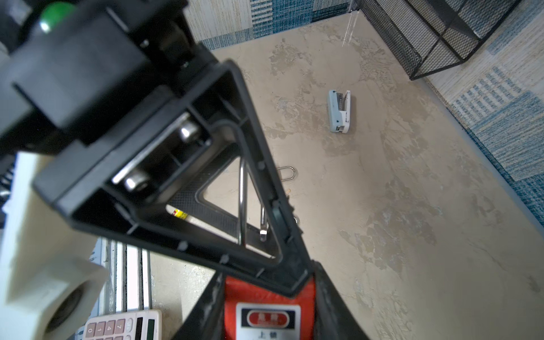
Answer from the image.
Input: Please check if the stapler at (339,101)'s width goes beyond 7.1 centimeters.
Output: No.
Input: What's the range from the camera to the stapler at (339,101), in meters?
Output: It's about 0.452 meters away.
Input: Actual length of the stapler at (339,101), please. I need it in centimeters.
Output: Maybe 9.4 centimeters.
